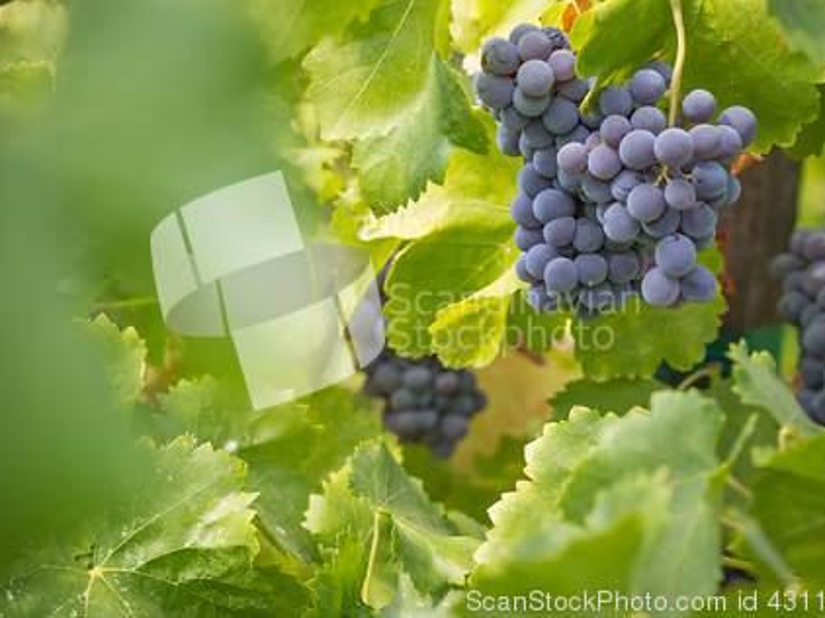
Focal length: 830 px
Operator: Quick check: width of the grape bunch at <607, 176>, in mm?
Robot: Approx. 119 mm.
